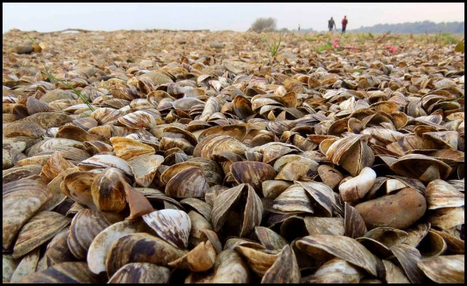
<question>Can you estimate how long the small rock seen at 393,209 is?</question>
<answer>2.6 cm.</answer>
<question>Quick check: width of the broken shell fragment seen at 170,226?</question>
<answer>1.2 cm.</answer>
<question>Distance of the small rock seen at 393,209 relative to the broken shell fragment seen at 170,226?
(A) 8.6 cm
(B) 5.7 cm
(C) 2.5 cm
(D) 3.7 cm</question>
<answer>(A)</answer>
